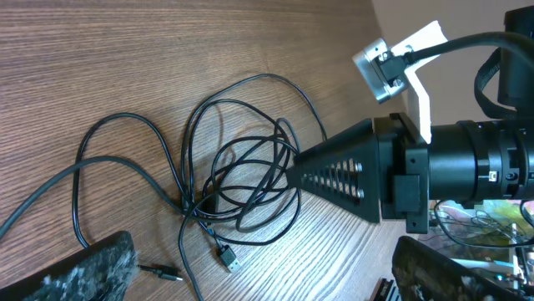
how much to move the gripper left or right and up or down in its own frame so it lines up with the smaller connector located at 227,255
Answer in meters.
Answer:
left: 0.040 meters and down: 0.140 meters
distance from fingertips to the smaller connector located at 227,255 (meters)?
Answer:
roughly 0.192 meters
